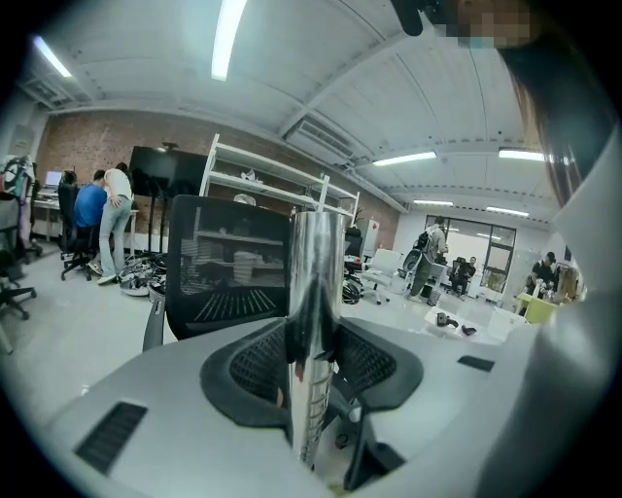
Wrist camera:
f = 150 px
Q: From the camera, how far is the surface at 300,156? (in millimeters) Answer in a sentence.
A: The estimated depth of the surface at 300,156 from the camera is 3130 mm.
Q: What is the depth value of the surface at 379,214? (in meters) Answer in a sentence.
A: Seen from the camera, the surface at 379,214 lies at a depth of 5.263 m.
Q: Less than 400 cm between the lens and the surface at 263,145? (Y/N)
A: Y
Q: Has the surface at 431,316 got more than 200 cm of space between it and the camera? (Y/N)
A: N
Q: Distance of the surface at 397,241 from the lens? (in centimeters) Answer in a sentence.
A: The depth of the surface at 397,241 is 603.3 cm.
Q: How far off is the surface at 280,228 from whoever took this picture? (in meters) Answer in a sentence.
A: The distance between the lens and the surface at 280,228 is 0.676 m.
